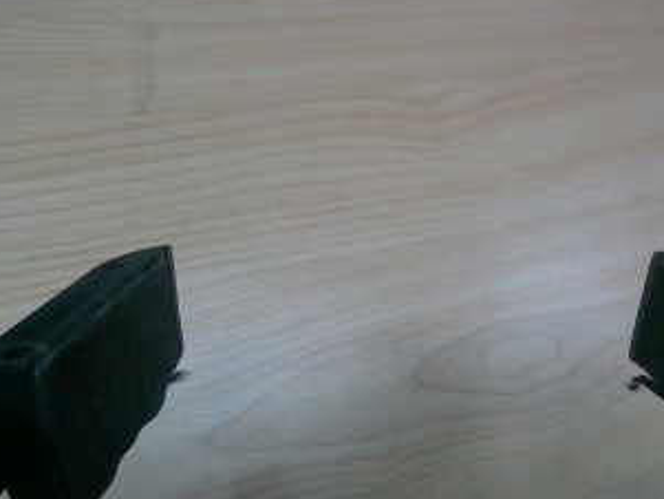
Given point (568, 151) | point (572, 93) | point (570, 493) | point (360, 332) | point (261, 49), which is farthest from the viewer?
point (261, 49)

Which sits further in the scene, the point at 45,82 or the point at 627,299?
the point at 45,82

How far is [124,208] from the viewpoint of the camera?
0.17 metres

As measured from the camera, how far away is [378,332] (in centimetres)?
14.1

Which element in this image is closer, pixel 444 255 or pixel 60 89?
pixel 444 255

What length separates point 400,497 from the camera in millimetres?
113

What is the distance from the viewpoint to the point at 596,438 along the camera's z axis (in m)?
0.12

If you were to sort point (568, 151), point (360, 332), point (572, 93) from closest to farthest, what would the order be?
point (360, 332) → point (568, 151) → point (572, 93)

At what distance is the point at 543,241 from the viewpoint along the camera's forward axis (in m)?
0.16

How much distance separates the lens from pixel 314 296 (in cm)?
14.9

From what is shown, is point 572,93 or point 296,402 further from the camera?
point 572,93

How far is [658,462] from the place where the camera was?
0.380 feet

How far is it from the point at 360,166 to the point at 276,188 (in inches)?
1.32

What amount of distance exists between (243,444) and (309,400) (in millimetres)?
20

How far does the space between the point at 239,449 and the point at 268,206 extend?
0.08 m

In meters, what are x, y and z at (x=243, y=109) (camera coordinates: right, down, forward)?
(-0.037, -0.060, 0.209)

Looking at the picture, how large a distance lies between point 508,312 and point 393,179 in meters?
0.07

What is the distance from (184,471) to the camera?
0.12m

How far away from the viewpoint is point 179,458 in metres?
0.12

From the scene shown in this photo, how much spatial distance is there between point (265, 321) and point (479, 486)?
0.07 meters

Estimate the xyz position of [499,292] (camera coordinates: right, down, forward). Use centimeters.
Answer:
(5.3, 1.4, 14.9)

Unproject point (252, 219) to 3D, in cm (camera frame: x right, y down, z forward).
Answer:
(-2.7, -1.0, 16.9)

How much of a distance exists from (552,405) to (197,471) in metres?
0.09
